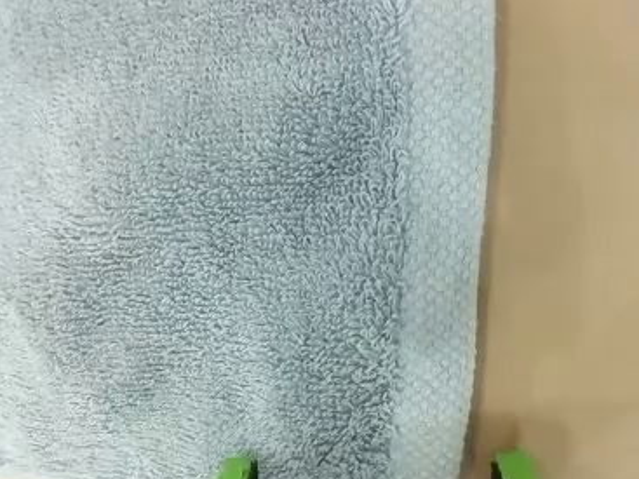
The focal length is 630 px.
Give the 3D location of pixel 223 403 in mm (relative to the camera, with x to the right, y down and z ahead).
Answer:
(-24, 40, 152)

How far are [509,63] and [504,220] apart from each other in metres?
0.033

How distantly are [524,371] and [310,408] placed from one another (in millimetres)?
52

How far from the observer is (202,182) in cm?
14.0

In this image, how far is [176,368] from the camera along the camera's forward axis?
152 mm

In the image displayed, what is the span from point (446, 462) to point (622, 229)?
2.76 inches

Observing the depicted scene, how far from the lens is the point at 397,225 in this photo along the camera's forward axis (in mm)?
135

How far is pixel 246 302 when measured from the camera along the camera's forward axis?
0.145m

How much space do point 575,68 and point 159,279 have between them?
104mm

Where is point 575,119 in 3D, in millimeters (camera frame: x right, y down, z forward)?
(53, -26, 123)

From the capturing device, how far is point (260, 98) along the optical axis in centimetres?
13.3

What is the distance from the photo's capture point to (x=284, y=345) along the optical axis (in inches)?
5.72

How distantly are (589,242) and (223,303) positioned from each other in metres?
0.084

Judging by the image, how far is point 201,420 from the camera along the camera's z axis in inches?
6.06

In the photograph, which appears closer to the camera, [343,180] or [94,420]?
[343,180]

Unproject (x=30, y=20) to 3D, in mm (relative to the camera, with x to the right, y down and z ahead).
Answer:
(-71, -55, 137)

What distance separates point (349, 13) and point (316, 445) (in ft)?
0.331

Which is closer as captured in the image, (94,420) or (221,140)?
(221,140)

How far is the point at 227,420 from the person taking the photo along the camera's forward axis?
0.501 feet

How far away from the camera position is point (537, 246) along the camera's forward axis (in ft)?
0.428

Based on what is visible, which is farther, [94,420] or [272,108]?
[94,420]
